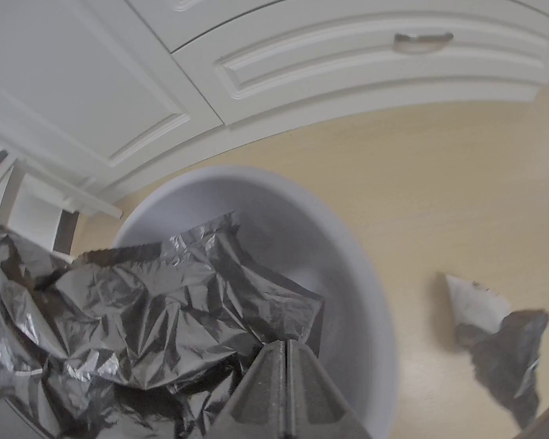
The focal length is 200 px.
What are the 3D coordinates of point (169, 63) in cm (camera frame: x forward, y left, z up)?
(27.6, 17.7, 26.5)

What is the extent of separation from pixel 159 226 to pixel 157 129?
13.98 inches

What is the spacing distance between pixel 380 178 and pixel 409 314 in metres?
0.233

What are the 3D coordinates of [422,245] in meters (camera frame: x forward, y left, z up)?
(0.270, -0.231, -0.036)

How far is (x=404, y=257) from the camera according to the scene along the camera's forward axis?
27.4 cm

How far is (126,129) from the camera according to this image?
0.382 metres

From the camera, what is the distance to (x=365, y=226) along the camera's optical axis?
316 millimetres

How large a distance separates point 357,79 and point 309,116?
0.128 meters

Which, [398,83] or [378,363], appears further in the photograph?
[398,83]

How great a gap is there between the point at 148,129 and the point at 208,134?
136 millimetres

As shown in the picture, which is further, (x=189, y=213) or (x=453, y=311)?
(x=453, y=311)

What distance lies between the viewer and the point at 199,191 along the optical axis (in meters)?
0.146

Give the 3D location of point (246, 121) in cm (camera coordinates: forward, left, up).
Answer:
(42.0, 6.0, 21.2)

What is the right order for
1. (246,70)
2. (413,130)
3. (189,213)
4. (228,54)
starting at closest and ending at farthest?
(189,213) → (228,54) → (246,70) → (413,130)

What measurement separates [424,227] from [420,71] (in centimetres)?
29.5

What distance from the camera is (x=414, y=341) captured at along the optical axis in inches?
8.77

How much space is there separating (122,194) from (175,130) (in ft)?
1.248

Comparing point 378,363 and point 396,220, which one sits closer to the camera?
point 378,363

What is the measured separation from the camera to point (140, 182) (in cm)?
57.3

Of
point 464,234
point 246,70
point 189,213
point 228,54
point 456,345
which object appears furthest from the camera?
point 246,70

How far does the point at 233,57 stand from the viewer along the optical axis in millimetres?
285

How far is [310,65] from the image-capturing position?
304mm

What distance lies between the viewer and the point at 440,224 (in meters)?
0.269
